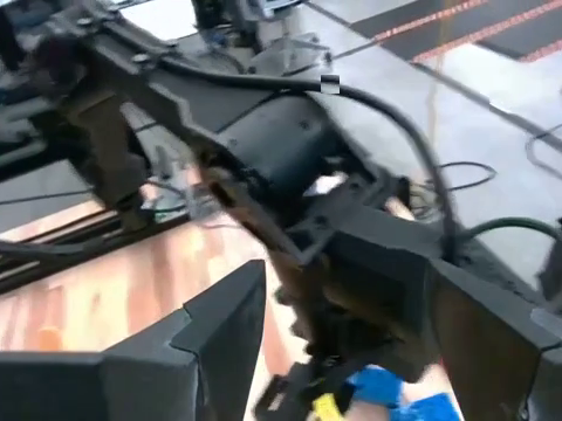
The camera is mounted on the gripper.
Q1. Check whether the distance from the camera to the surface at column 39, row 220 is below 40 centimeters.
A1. no

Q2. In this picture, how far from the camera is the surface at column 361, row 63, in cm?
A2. roughly 281.9 centimeters

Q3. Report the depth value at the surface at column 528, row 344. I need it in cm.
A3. roughly 5.9 centimeters

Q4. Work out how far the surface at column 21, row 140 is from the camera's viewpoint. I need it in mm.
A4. roughly 959 millimeters

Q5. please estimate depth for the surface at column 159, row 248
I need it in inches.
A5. roughly 25.6 inches

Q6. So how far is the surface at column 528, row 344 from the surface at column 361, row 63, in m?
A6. roughly 3.036 meters

